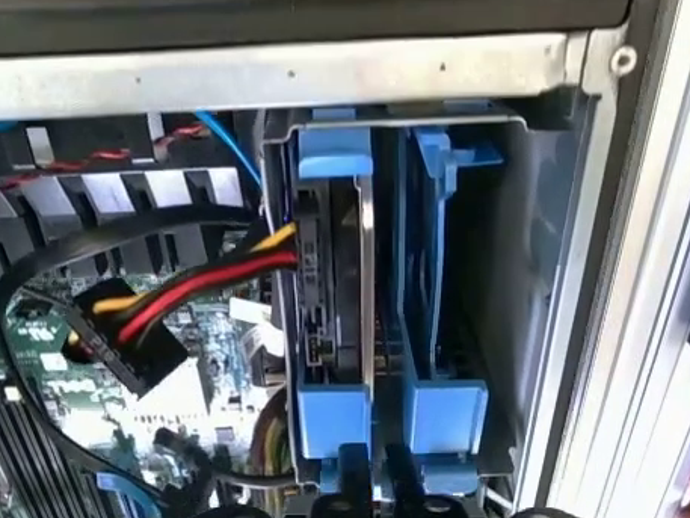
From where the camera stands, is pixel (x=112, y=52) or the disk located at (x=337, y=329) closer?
pixel (x=112, y=52)
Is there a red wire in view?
Yes, there is.
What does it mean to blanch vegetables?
Boil them briefly, then cool them in ice water.
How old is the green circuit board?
I can't tell its age from the photo.
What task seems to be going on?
A gripper seems to be working on the drive bays inside an open computer, perhaps to remove or install a drive.
